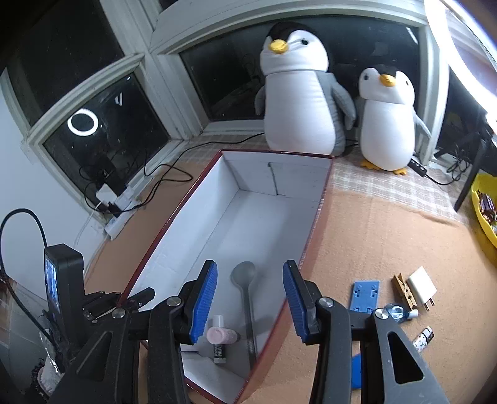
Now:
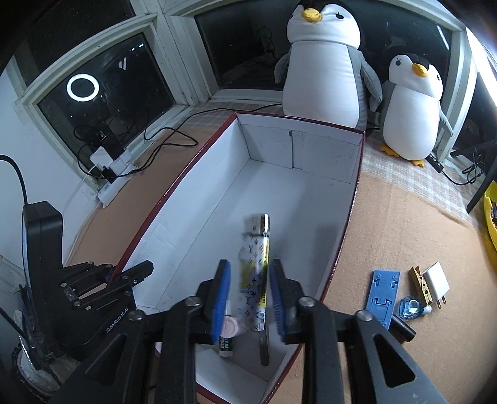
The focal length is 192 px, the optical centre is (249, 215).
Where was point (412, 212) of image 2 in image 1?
[393, 222]
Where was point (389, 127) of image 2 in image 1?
[366, 143]
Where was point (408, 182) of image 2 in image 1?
[390, 193]
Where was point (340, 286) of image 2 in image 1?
hidden
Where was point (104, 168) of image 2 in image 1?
[109, 204]
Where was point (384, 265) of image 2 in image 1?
[365, 276]
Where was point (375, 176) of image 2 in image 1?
[355, 192]
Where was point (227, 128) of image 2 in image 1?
[214, 165]
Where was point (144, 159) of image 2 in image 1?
[145, 194]
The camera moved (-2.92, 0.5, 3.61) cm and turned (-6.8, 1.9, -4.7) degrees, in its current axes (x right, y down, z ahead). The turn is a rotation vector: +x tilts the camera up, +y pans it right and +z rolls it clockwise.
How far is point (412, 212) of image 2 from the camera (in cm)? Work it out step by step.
Same point in image 1: (393, 222)
Lens distortion: too large to triangulate
Estimated depth ≈ 22.2 cm
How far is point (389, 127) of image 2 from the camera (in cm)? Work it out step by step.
Same point in image 1: (366, 143)
Lens distortion: too large to triangulate
Estimated depth ≈ 25.1 cm
